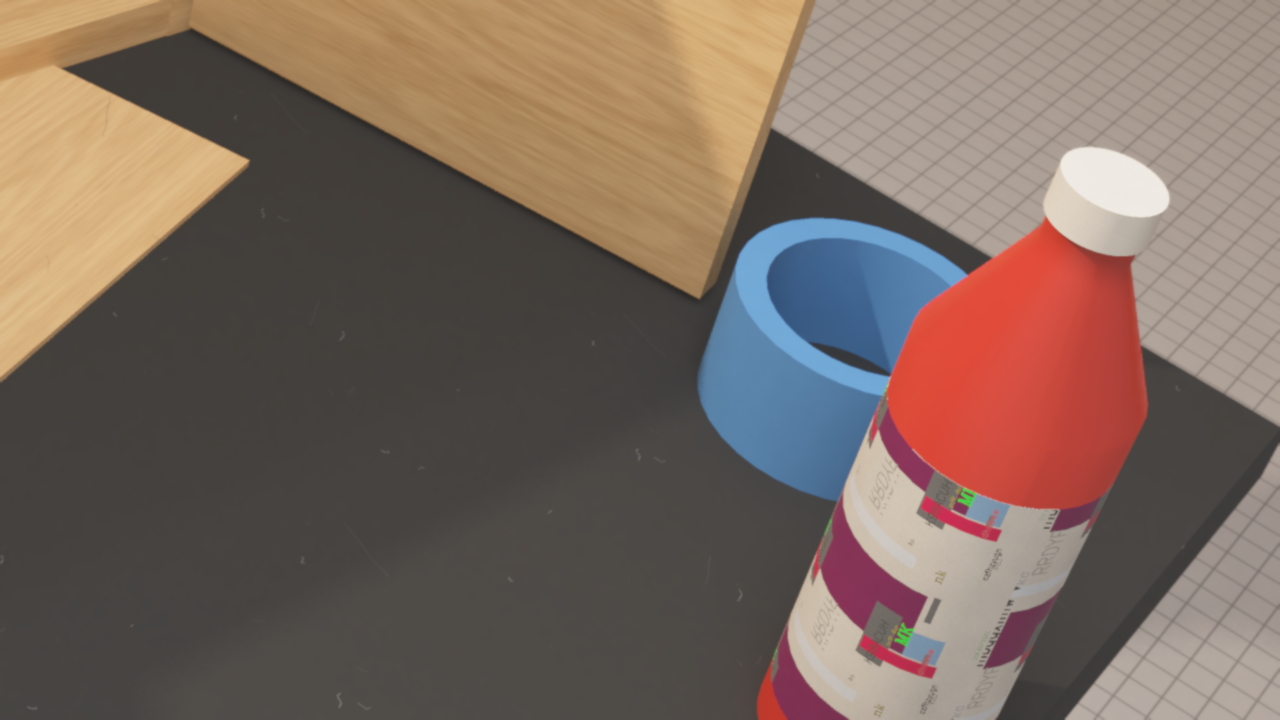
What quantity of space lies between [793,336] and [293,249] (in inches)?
7.14

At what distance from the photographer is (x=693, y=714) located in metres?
0.821

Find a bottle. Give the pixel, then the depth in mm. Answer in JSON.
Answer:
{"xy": [980, 469], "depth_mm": 727}

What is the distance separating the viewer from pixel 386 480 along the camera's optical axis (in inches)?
34.11

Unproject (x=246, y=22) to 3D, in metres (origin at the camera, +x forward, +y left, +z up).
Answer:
(1.019, 0.149, 0.128)

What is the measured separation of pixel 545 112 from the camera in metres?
0.975

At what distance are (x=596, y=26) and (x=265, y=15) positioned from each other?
0.142m

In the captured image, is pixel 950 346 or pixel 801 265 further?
pixel 801 265

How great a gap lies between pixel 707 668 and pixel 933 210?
6.546ft

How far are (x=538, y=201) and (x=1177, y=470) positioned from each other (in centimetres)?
25.4

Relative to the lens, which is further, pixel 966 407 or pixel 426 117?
pixel 426 117

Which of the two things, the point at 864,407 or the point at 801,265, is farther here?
the point at 801,265

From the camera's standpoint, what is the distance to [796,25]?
35.89 inches

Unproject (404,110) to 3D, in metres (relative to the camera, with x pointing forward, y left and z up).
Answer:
(1.004, 0.088, 0.093)

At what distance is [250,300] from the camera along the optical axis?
91.9cm

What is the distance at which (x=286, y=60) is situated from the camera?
1.019 metres

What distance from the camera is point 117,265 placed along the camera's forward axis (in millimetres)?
910

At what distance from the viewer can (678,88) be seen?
94.4 centimetres
